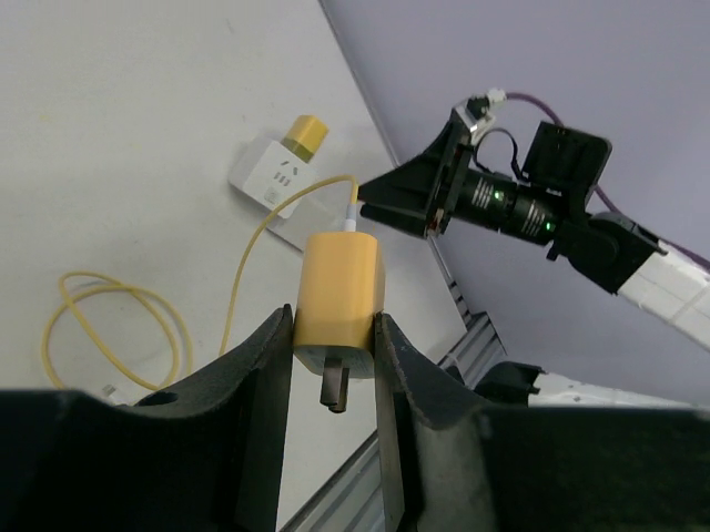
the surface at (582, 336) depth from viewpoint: 29.0 inches
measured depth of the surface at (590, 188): 15.6 inches
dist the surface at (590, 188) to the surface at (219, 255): 14.1 inches
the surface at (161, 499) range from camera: 1.9 inches
